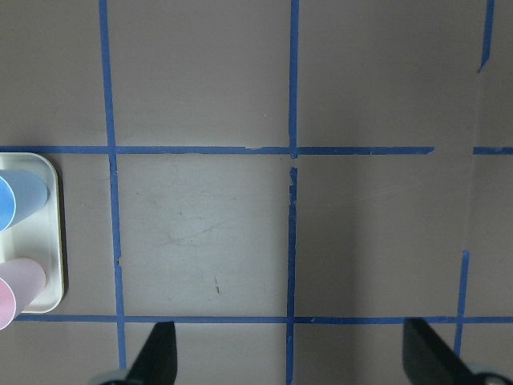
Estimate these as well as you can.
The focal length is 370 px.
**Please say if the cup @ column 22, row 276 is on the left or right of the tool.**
left

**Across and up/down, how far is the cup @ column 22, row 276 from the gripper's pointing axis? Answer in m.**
0.311 to the left; 0.079 down

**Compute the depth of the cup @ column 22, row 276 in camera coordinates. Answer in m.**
0.464

